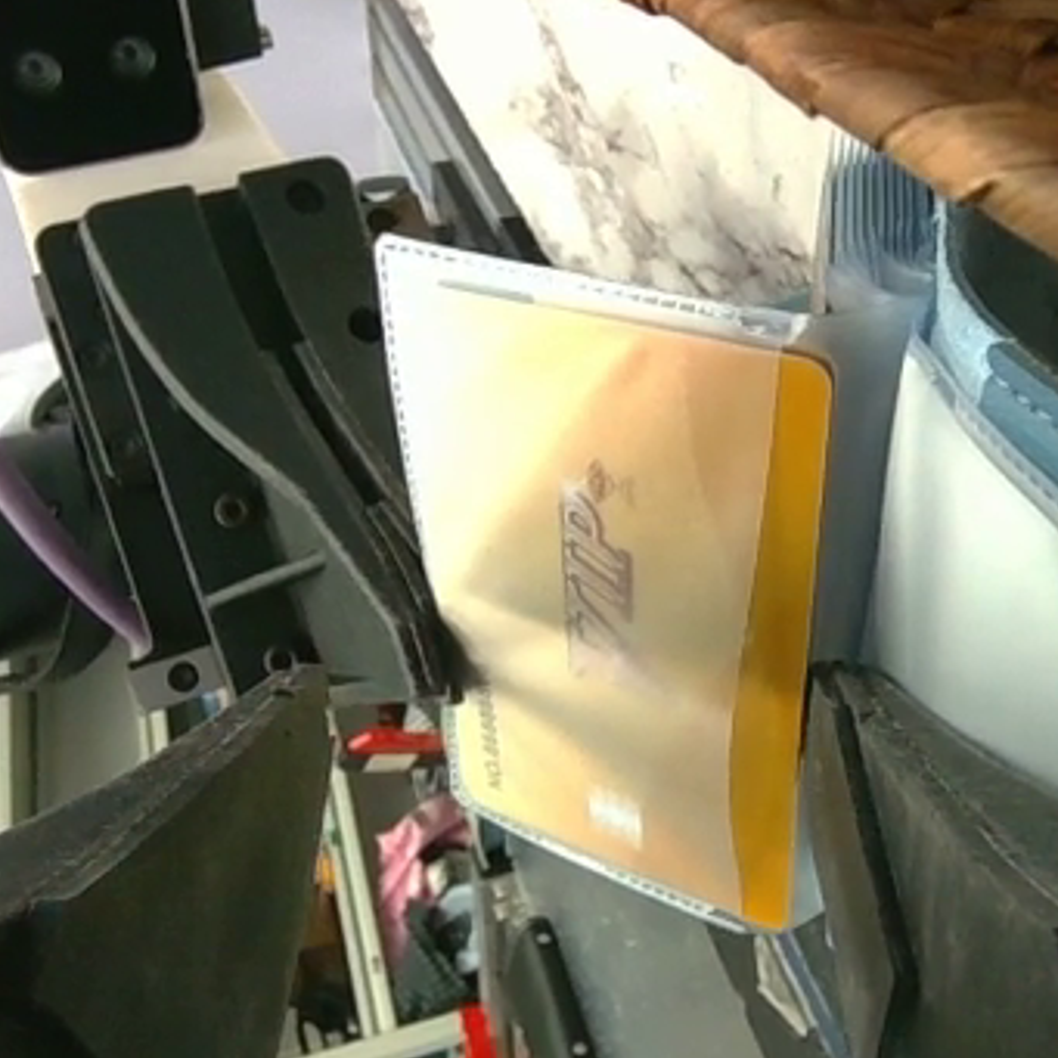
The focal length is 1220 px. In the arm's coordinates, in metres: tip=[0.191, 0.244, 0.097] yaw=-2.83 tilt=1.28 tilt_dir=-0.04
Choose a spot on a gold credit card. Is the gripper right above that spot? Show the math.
Gold credit card: at (612, 470)
Spot straight below the gripper: (637, 678)
Gap right in the image ≈ -0.005 m
Gap up in the image ≈ 0.027 m
Image right, in the arm's axes = (cos(yaw), sin(yaw)) = (cos(-2.83), sin(-2.83)) = (-0.952, -0.307)
Image up, in the arm's axes = (-sin(yaw), cos(yaw)) = (0.307, -0.952)
Move = gap right × image right + gap up × image up = -0.005 × (-0.952, -0.307) + 0.027 × (0.307, -0.952) = (0.013, -0.024) m
Target = tip + move = (0.191, 0.244) + (0.013, -0.024) = (0.204, 0.220) m
Distance to move = √(0.013² + (-0.024)²) = 0.027 m
Lined up (within 0.02 m)? 0.027 ≥ 0.02, so no
